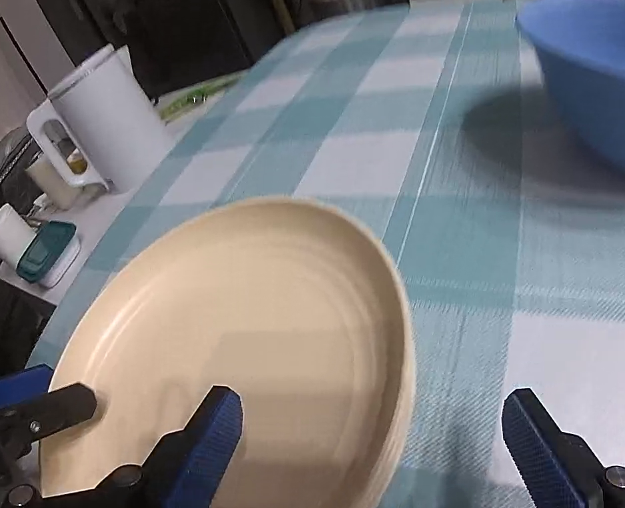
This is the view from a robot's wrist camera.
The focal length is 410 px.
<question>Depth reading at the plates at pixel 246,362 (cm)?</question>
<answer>18.3 centimetres.</answer>
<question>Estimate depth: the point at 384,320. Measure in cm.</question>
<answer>15.5 centimetres.</answer>
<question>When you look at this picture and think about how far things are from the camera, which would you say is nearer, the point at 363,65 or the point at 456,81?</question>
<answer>The point at 456,81.</answer>
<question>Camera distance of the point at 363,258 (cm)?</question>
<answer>17.3 centimetres.</answer>
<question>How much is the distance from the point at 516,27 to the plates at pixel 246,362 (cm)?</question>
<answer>44.1 centimetres.</answer>
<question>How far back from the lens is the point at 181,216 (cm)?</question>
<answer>32.7 centimetres.</answer>
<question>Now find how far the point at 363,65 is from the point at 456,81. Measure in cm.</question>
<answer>12.3 centimetres.</answer>
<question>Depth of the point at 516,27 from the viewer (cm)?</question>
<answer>36.9 centimetres.</answer>
